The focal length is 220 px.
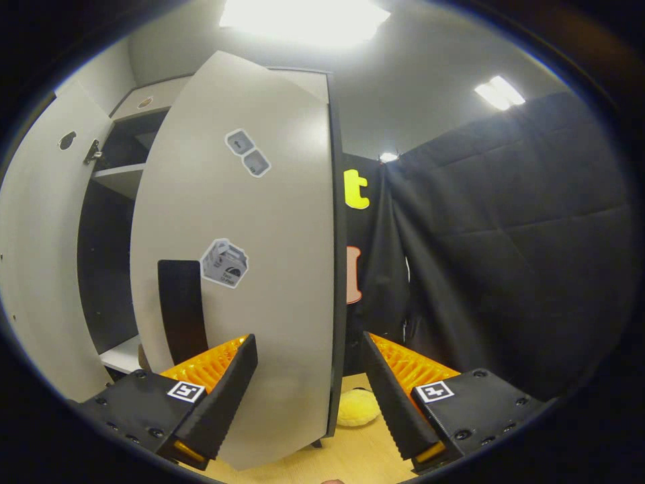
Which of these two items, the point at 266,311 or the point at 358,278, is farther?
the point at 358,278

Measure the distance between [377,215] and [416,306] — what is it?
630 mm

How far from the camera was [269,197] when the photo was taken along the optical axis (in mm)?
292

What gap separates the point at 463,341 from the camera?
693 millimetres

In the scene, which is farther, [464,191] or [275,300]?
[464,191]

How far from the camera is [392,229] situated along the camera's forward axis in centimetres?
121.1

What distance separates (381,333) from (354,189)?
36.82 inches

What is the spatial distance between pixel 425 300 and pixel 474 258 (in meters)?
0.36

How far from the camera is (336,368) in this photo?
0.31m

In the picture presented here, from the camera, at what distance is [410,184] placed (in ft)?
3.77

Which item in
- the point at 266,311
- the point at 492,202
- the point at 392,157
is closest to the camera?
the point at 266,311

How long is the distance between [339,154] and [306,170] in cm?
7.6

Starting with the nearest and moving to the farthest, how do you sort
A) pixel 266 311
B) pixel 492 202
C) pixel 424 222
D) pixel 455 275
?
pixel 266 311 → pixel 492 202 → pixel 455 275 → pixel 424 222

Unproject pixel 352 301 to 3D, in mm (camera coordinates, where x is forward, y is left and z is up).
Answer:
(1056, -156, -344)

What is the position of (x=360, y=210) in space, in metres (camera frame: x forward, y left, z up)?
(1.195, -0.216, 0.205)

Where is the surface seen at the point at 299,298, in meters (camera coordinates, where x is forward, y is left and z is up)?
(0.299, 0.032, -0.092)

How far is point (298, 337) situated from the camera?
0.950ft

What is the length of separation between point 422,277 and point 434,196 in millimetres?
477

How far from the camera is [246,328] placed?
0.26 metres

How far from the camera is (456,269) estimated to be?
2.732ft

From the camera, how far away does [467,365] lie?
0.63m

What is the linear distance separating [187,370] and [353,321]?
43.06 inches

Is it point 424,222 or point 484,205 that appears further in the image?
point 424,222
